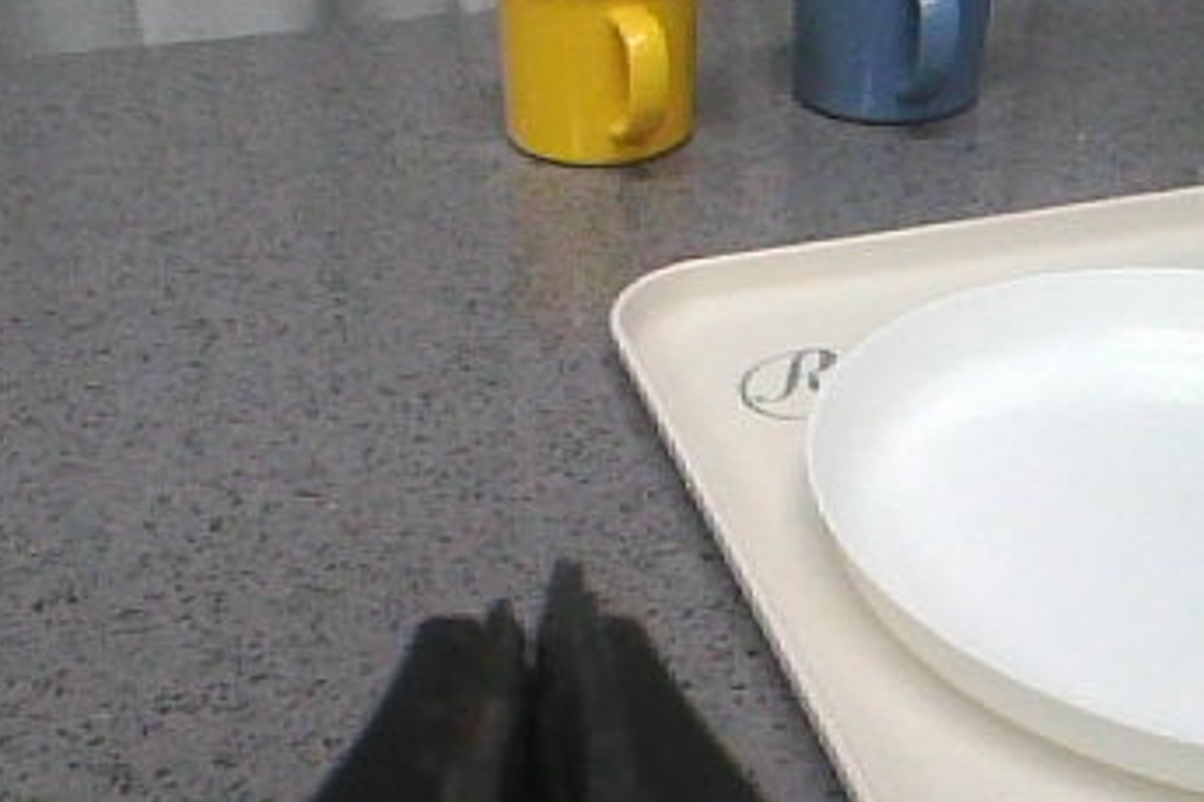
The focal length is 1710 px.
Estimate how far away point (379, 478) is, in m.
0.42
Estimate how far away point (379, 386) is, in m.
0.46
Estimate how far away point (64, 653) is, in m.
0.37
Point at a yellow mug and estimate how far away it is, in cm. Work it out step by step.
Pixel: (579, 103)
Edges: (502, 36), (694, 36)
Apparent span = 694 − 502 = 192 px
Physical span ≈ 6.6 cm
Distance = focal length × physical span ÷ apparent span = 1710 × 6.6 ÷ 192 = 58.8 cm
